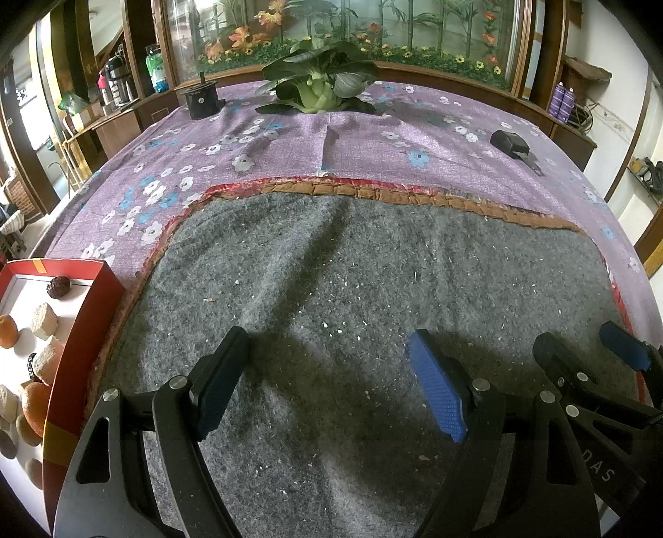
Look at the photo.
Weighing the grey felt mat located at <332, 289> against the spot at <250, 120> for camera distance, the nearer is the grey felt mat located at <332, 289>.
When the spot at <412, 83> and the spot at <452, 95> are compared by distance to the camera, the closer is the spot at <452, 95>.
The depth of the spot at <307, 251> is 5.8 inches.
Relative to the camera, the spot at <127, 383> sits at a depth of 3.8 inches.
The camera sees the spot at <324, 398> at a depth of 3.9 inches.
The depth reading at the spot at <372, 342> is 4.6 inches.
